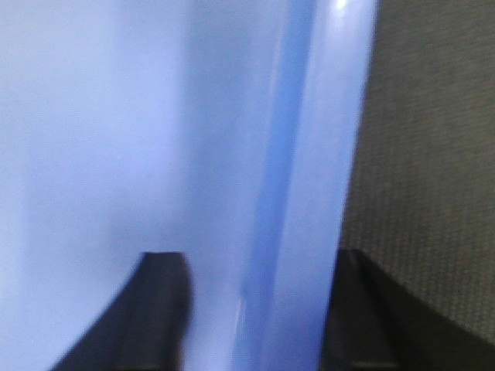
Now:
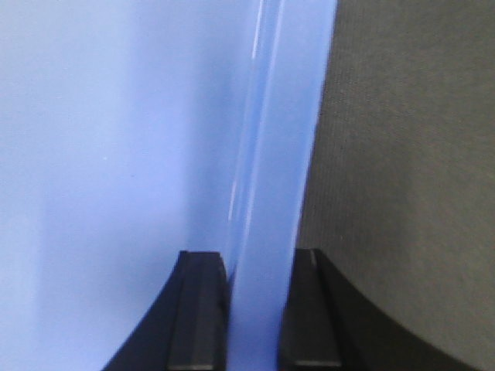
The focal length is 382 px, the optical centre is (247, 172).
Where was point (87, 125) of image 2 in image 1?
out of view
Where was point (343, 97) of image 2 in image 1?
[443, 24]
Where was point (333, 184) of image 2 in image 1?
[420, 222]
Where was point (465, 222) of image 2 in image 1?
out of view
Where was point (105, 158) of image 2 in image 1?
out of view
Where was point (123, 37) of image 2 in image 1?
out of view
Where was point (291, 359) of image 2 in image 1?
on the gripper
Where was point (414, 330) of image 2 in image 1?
out of view
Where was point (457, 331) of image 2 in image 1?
out of view
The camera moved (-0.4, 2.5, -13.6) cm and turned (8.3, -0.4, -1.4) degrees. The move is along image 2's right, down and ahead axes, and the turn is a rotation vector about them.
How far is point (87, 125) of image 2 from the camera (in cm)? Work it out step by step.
Match in image 1: out of view, so can't triangulate
Estimated depth ≈ 15.2 cm
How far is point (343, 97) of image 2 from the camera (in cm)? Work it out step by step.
Match in image 1: (443, 24)
Lens distortion: small
With the camera's turn undone = (443, 24) rotated by (-8.3, 0.4, 1.4) degrees = (441, 89)
Parallax in x = 441 − 343 = 98 px
Pixels from centre = 441 − 247 = 194 px
Depth = (focal length × move right − pixels from centre × move ahead) / parallax = (382 × (-0.4) − 194 × (-13.6)) / 98 = (-152.8 − (-2638.4)) / 98 = 2485.6 / 98 = 25.4 cm
